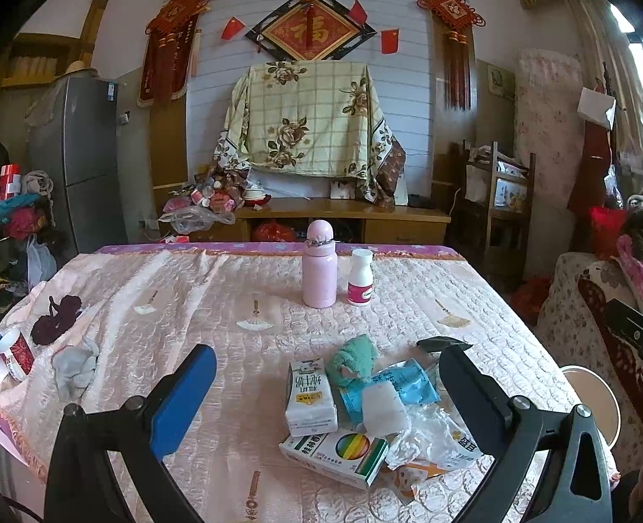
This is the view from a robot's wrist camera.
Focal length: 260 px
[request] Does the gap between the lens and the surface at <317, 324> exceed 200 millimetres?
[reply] Yes
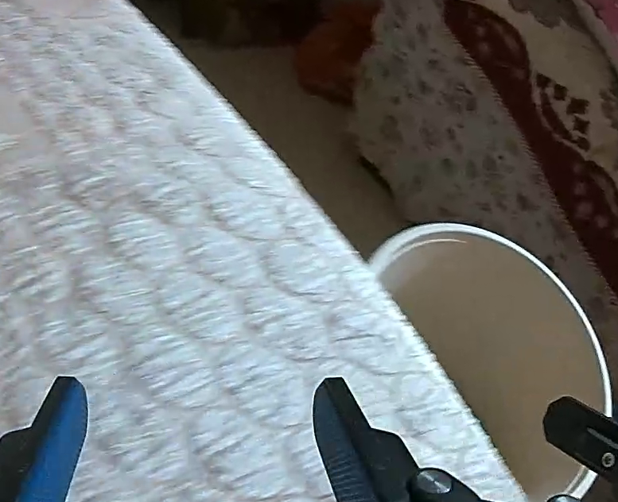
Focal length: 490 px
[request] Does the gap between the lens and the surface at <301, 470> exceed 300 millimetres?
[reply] No
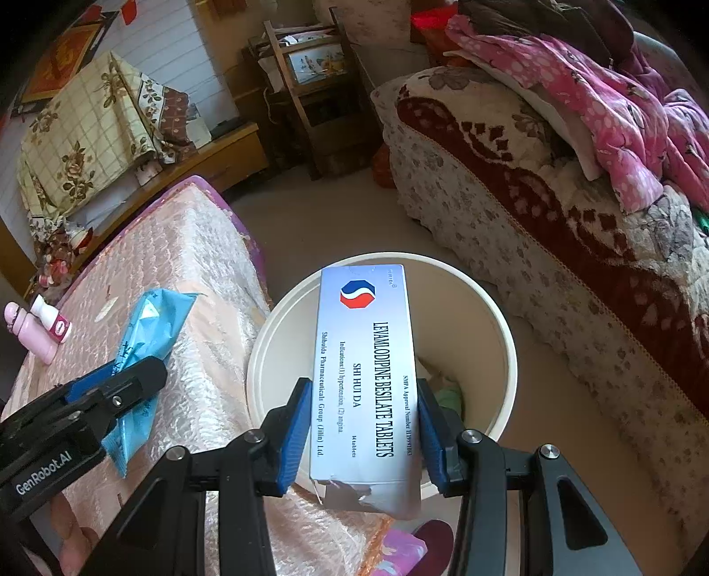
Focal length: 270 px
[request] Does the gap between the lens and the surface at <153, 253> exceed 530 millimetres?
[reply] No
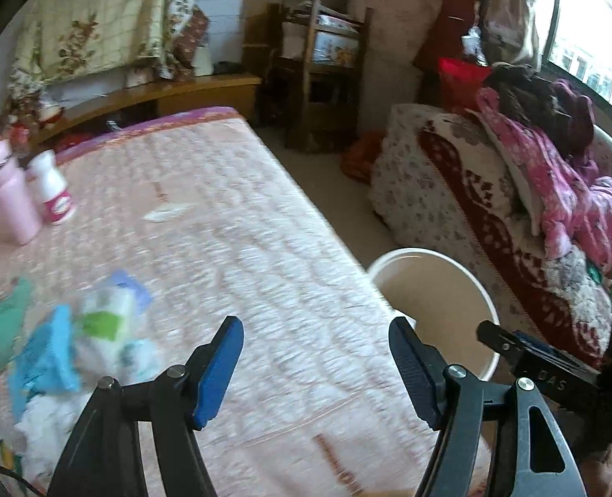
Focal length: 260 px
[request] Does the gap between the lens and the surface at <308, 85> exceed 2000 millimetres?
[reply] No
